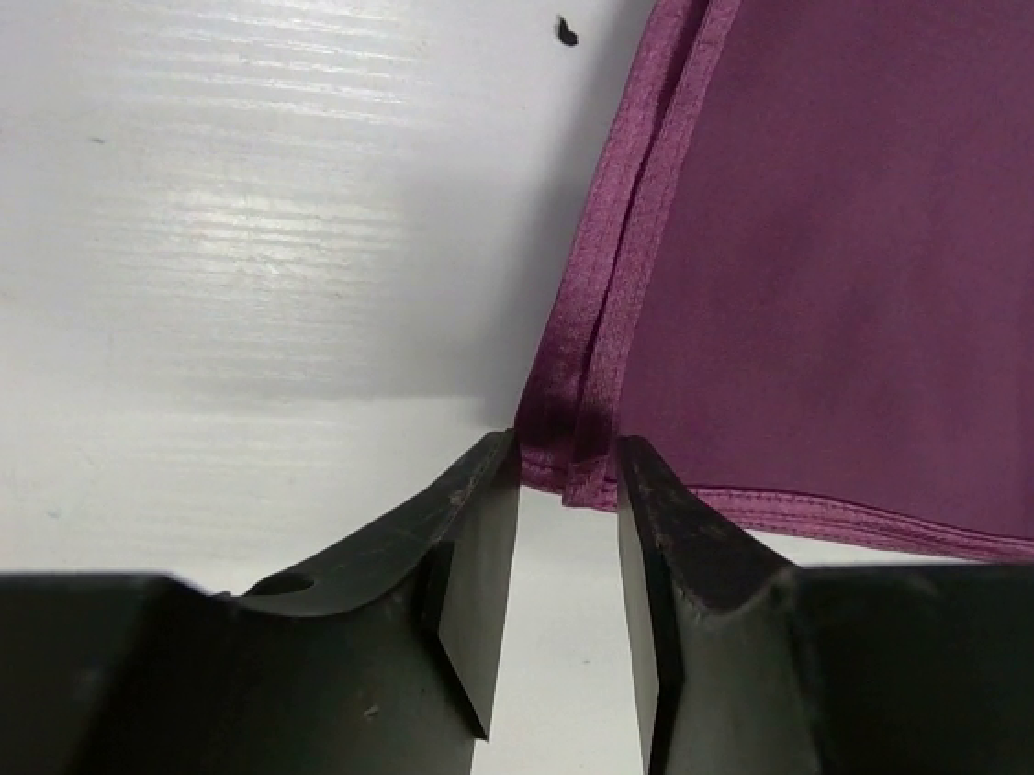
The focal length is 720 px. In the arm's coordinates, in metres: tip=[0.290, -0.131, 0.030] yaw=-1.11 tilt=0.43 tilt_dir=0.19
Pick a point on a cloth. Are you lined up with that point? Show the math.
Cloth: pixel (871, 276)
Spot straight below the gripper: (560, 425)
Offset right in the image ≈ 0.069 m
Offset up in the image ≈ 0.028 m
Image right, in the arm's axes = (cos(yaw), sin(yaw)) = (cos(-1.11), sin(-1.11)) = (0.445, -0.896)
Image up, in the arm's axes = (-sin(yaw), cos(yaw)) = (0.896, 0.445)
Move = offset right × image right + offset up × image up = 0.069 × (0.445, -0.896) + 0.028 × (0.896, 0.445) = (0.056, -0.049) m
Goal = tip + move = (0.290, -0.131) + (0.056, -0.049) = (0.346, -0.180) m
Distance to move = √(0.056² + (-0.049)²) = 0.074 m
Lined up (within 0.02 m)? 0.074 ≥ 0.02, so no
